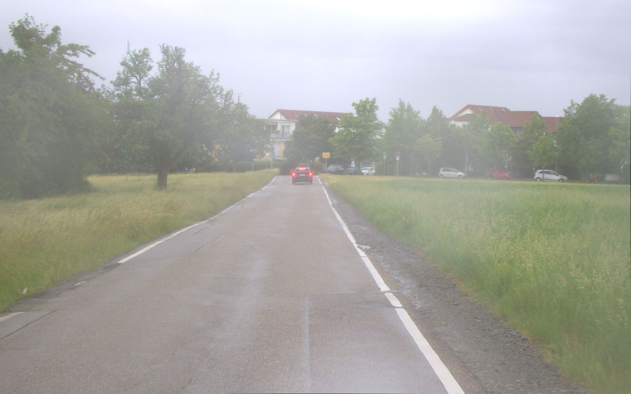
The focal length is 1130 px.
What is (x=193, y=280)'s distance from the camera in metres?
16.0

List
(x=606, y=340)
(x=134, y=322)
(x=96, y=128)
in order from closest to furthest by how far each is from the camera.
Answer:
(x=606, y=340) → (x=134, y=322) → (x=96, y=128)

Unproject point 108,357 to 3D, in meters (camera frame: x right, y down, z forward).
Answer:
(-1.69, 1.35, 9.31)

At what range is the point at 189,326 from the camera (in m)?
11.3

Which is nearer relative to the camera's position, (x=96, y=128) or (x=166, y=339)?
(x=166, y=339)

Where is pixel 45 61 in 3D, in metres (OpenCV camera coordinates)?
(-11.50, -5.60, 48.25)

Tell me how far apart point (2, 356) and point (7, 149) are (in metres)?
37.4

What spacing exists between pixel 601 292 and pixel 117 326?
4693 mm

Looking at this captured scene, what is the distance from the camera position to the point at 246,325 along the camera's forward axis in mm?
11202

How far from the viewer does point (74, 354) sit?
9.52m

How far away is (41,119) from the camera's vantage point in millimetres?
45673

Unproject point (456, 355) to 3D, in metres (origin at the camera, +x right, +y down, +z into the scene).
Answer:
(1.25, 1.41, 9.84)

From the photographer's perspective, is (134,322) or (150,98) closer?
(134,322)

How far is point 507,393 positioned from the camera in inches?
327

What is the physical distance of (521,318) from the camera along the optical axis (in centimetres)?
1181

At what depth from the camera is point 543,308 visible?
11.6 metres

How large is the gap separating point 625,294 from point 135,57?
55.5 m

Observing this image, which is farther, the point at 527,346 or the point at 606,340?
the point at 527,346

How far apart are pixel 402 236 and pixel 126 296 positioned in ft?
43.2

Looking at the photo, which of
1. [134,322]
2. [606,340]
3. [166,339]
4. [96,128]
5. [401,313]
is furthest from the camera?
[96,128]

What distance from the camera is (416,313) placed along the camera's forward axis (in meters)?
12.9

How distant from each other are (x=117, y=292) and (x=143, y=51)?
50.5 metres

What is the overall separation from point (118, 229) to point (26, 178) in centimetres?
2759
